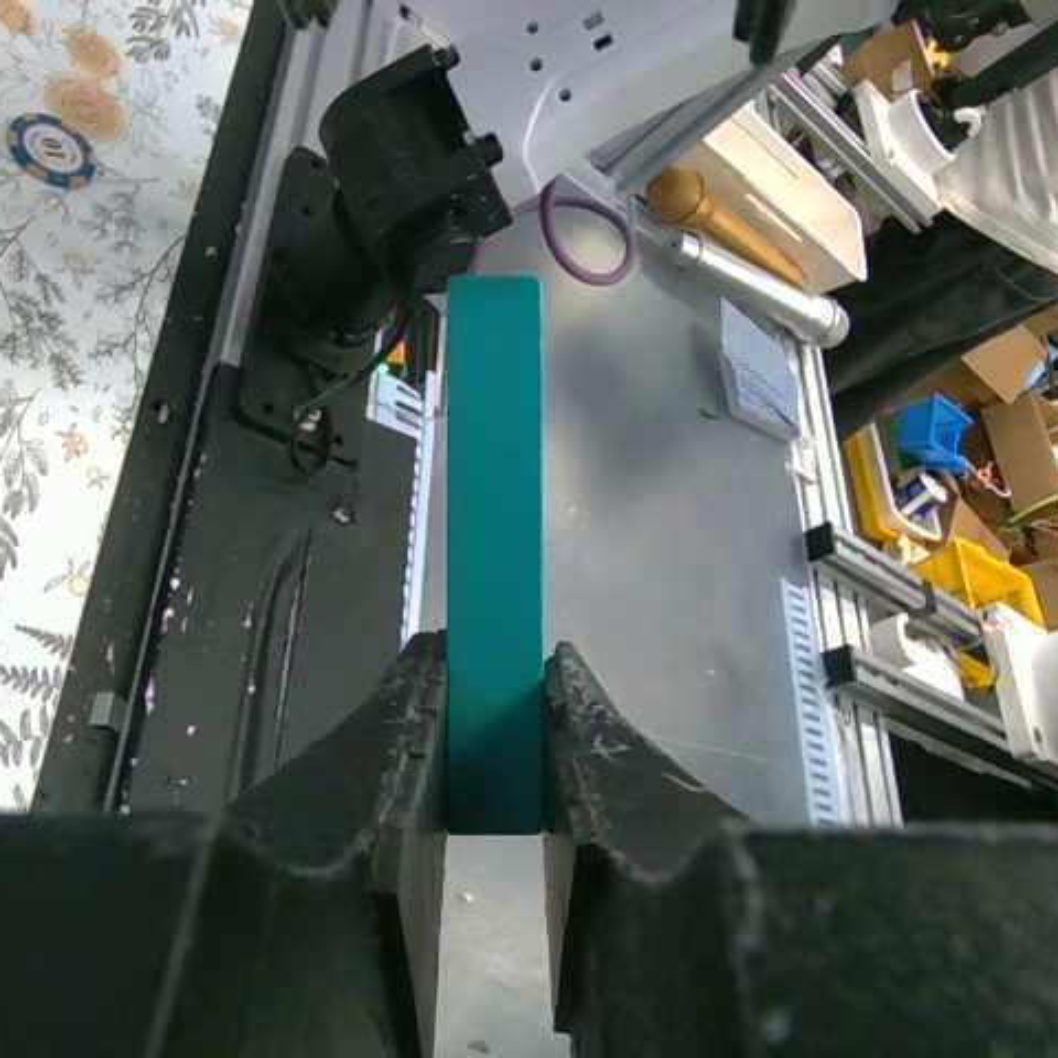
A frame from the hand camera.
Would a 0.031 m slot accommodate the teal block at pixel column 492, row 329 widthwise?
Answer: Yes.
What is the longest dimension of the teal block at pixel column 492, row 329, in m? Roughly is fine.
Answer: 0.08 m.
Compute the depth of the teal block at pixel column 492, row 329 in camera coordinates. [m] Roughly is fine.
Answer: 0.13 m.
